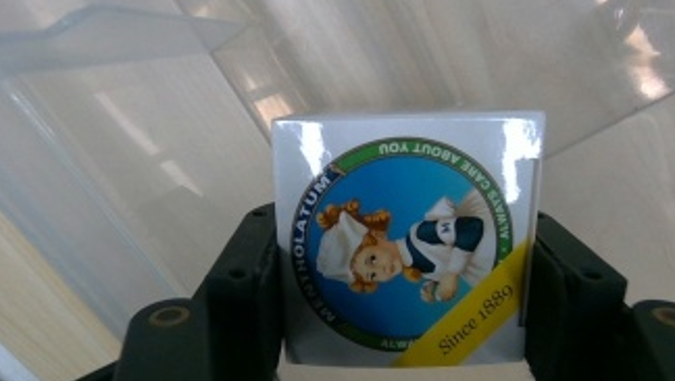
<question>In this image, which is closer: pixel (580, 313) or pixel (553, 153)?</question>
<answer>pixel (580, 313)</answer>
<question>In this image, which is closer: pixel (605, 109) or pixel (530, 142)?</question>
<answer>pixel (530, 142)</answer>
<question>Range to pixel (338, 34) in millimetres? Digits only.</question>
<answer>153</answer>
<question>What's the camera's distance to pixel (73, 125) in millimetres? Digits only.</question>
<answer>169</answer>
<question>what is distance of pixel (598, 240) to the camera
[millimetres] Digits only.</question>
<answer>172</answer>
